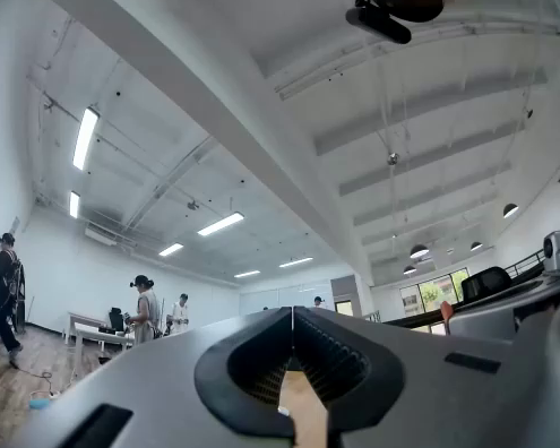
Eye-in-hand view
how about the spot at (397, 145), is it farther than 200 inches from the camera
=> no
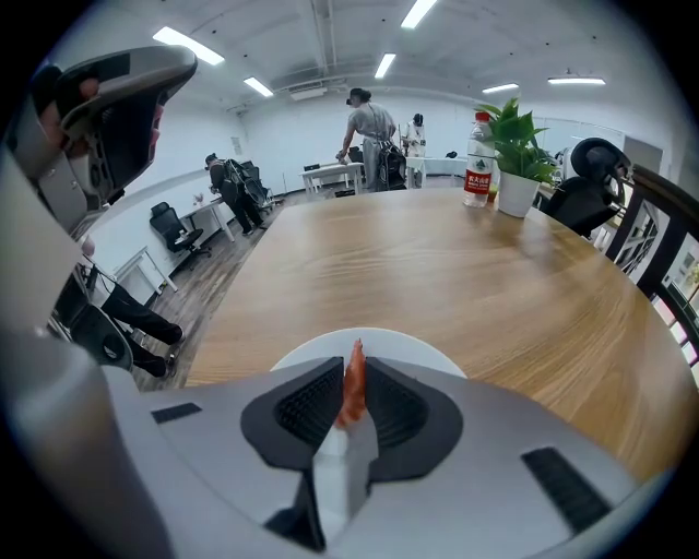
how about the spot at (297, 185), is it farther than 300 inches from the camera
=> no
